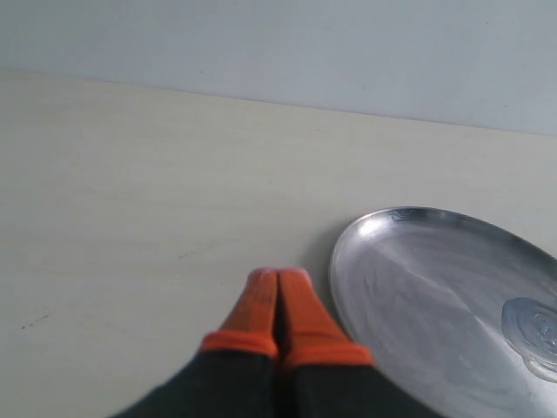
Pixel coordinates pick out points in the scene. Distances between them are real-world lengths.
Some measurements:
As the crow flies, pixel column 127, row 226 to pixel column 223, row 249 is 90 millimeters.
As the crow flies, pixel column 93, row 150 to pixel column 24, row 319 is 230 millimeters.
As the crow flies, pixel column 372, row 402 to pixel column 526, row 206 is 553 millimeters.
As for pixel column 93, row 150 and pixel column 24, row 319, the farther away is pixel column 93, row 150.
Seen from the camera, pixel column 372, row 402 lies at a depth of 63 millimeters.
Judging by eye, pixel column 223, row 249 is 386 millimeters from the camera.
The estimated depth of pixel column 526, row 206 from the camera is 532 millimeters.
The depth gap between pixel column 127, row 226 and the farther pixel column 231, row 172 is 101 millimeters.
